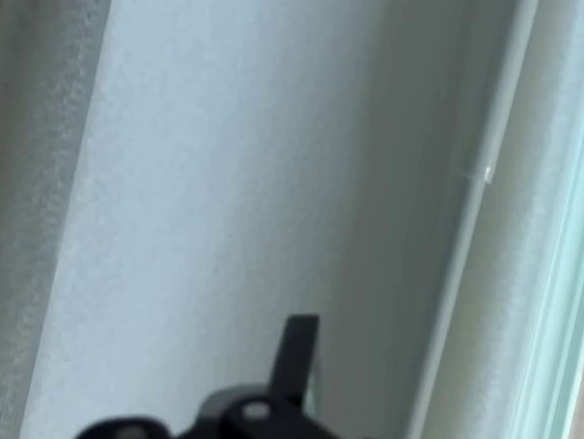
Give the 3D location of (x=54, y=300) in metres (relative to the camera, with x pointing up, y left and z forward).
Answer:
(-0.023, 0.066, 0.209)

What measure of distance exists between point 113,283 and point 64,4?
8.1 centimetres

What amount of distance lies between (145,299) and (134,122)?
5.6 cm

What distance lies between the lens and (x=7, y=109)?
0.208 m

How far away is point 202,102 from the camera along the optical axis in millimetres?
236

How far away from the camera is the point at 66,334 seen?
0.213 m

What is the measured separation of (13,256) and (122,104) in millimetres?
53

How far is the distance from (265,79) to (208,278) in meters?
0.071

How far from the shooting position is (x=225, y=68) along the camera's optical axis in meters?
0.240

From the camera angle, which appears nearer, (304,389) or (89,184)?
(304,389)

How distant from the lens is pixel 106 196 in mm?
217

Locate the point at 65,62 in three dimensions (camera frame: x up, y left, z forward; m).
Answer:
(0.043, 0.062, 0.208)

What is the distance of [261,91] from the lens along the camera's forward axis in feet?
0.820

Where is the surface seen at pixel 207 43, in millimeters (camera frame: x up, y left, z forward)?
(55, 26, 233)

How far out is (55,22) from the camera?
20.8 cm

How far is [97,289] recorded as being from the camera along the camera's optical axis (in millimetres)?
220

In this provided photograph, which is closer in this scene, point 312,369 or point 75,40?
point 312,369

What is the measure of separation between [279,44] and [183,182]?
5.8 centimetres

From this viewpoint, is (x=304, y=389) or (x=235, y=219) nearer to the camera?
(x=304, y=389)

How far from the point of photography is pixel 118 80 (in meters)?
0.215

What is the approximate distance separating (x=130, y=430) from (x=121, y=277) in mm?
122
